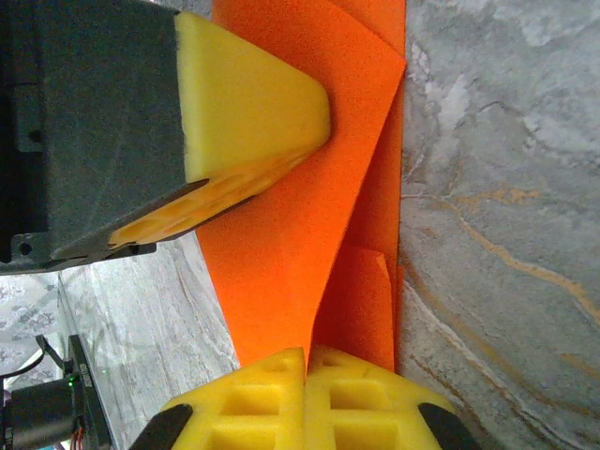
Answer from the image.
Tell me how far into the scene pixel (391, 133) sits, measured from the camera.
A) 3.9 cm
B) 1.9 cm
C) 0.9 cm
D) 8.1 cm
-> D) 8.1 cm
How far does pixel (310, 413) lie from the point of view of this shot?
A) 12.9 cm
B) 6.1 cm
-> B) 6.1 cm
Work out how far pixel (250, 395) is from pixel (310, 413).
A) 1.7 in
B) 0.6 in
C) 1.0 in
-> B) 0.6 in
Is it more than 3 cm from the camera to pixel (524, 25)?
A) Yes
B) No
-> A) Yes
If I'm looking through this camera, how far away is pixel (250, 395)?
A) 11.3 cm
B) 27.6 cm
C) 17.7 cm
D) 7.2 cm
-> D) 7.2 cm
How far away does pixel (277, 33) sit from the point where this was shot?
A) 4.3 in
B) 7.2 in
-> A) 4.3 in
